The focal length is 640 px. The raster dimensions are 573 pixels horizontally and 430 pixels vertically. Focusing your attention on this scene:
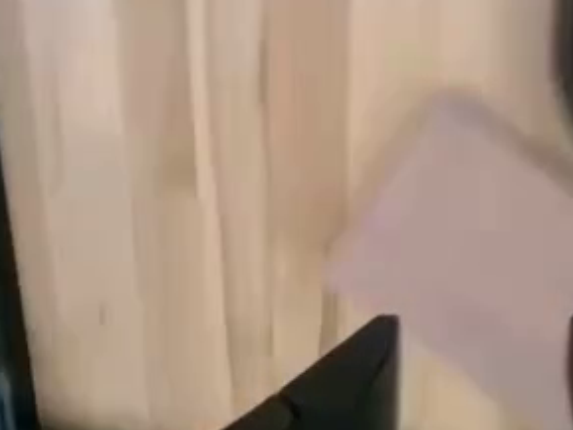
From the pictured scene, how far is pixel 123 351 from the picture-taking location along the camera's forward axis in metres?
0.446

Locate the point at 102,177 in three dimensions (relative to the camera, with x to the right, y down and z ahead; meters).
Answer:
(-0.109, -0.022, 0.424)

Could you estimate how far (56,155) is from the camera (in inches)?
17.24

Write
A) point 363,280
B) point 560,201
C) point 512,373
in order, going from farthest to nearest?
point 363,280
point 512,373
point 560,201

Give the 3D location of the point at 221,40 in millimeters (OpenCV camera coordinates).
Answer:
(-33, -94, 365)

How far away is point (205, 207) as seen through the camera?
1.289ft

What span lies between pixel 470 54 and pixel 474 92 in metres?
0.018

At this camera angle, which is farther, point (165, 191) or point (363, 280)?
point (165, 191)

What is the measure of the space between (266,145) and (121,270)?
135 mm

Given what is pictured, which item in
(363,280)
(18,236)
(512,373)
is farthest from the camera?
(18,236)

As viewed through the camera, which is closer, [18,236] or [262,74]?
[262,74]

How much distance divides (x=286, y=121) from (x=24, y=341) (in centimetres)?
26.0

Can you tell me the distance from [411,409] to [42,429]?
28.5cm

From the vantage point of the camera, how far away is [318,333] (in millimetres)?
373

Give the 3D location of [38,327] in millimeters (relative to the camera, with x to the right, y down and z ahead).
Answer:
(-165, 78, 478)

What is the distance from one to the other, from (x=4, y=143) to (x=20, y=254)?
0.074 m

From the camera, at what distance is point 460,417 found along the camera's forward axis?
0.339m

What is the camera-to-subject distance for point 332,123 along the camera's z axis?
343 millimetres

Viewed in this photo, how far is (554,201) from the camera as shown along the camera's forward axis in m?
0.292

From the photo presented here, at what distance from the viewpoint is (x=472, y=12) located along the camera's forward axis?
0.296 metres

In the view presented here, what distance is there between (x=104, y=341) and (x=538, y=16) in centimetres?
33.7

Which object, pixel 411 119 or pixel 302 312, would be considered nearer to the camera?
pixel 411 119

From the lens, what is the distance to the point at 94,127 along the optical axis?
0.419 metres
